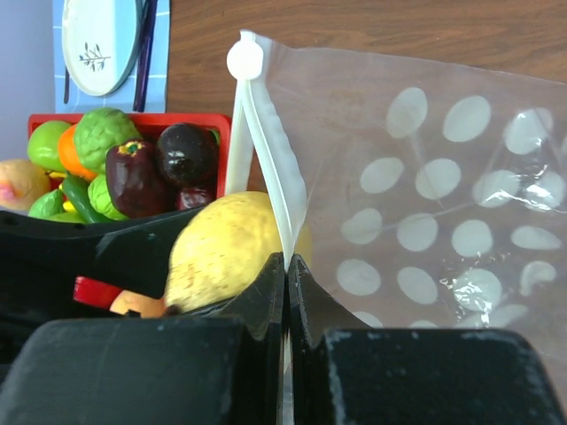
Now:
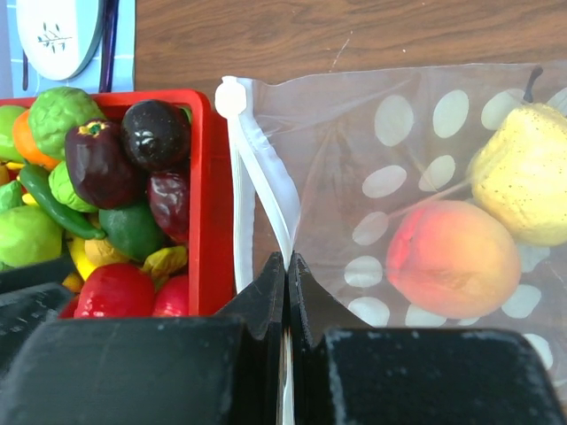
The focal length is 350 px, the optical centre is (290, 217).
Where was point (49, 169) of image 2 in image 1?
[88, 180]
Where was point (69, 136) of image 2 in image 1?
[110, 155]
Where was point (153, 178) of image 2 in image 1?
[183, 193]
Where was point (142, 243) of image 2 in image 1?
hidden
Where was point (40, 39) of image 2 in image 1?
[81, 57]
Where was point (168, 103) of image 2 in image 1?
[199, 126]
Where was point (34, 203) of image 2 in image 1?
[73, 210]
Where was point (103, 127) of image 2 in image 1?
[139, 146]
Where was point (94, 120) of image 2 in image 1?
[132, 140]
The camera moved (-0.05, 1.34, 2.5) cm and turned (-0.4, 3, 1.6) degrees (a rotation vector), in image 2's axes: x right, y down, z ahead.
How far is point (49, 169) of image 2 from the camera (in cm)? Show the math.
In image 1: (88, 180)
Lens distortion: small
Corrected for the turn = (88, 180) rotated by (0.4, -3, -1.6) degrees = (62, 182)
Disparity in x = 62 - 49 = 13 px
Pixels from centre = 62 - 290 = -228 px
Depth = (focal length × move right - pixels from centre × move ahead) / disparity = (350 × (-0.05) - (-228) × 2.5) / 13 = (-17.5 - (-570)) / 13 = 552.5 / 13 = 42.5 cm
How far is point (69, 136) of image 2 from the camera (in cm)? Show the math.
In image 1: (110, 155)
Lens distortion: small
Corrected for the turn = (110, 155) rotated by (0.4, -3, -1.6) degrees = (84, 156)
Disparity in y = 156 - 136 = 20 px
Pixels from centre = 156 - 217 = -61 px
Depth = (focal length × move down - pixels from centre × move ahead) / disparity = (350 × 1.34 - (-61) × 2.5) / 20 = (469 - (-152.5)) / 20 = 621.5 / 20 = 31.1 cm
